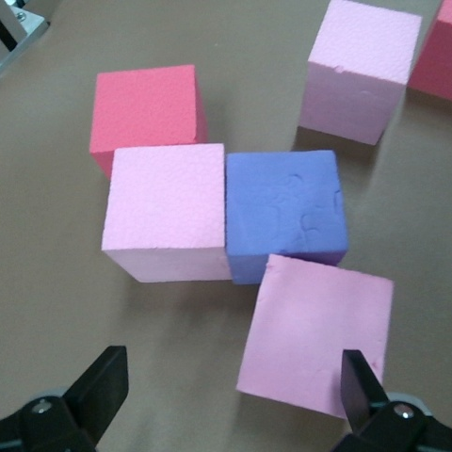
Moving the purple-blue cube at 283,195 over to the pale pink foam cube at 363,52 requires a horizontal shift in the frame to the right.
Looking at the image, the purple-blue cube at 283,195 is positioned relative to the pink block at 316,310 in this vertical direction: up.
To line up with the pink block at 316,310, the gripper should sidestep right.
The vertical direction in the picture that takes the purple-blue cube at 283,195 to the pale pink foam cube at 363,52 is up.
